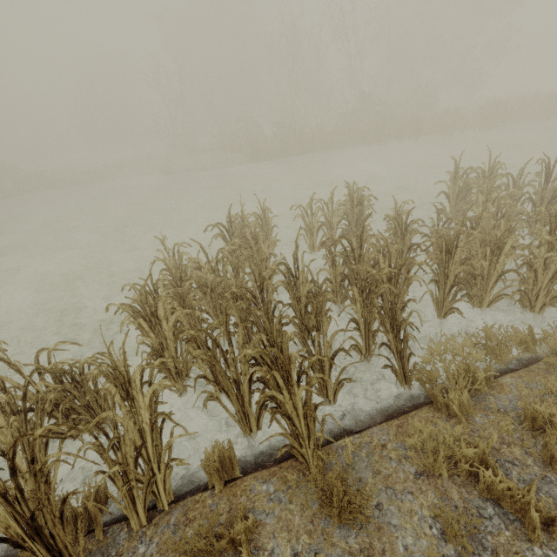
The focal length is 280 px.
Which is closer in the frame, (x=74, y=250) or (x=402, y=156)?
(x=74, y=250)

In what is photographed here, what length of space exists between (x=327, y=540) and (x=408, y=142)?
25058mm

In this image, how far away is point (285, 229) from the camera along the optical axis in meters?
10.2

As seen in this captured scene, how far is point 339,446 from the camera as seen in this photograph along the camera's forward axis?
313 centimetres

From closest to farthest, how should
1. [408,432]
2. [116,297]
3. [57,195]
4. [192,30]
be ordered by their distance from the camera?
[408,432] < [116,297] < [57,195] < [192,30]

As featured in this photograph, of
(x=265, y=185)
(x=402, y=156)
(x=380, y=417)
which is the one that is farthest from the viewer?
(x=402, y=156)

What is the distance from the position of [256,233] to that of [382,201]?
7.41 m

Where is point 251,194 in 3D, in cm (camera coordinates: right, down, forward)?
(-152, -466, 1547)

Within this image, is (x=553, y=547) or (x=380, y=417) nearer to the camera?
(x=553, y=547)

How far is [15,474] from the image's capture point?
1.99 metres

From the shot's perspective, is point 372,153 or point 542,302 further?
point 372,153

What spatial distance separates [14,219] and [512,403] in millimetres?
27354

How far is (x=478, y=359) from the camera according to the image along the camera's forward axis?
3270 millimetres

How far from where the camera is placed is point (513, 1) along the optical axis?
91.7 ft

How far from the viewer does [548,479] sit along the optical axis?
97.4 inches

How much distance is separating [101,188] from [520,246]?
31.3 m

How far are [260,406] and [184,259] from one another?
6963 millimetres

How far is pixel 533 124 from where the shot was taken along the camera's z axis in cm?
1962

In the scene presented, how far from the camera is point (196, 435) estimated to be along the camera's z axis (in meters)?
3.88

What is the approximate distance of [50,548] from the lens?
7.14 ft

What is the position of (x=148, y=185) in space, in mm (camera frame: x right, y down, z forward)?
(-10935, -7790, 23406)

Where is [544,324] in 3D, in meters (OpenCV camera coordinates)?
(4.26, 0.73, 4.46)
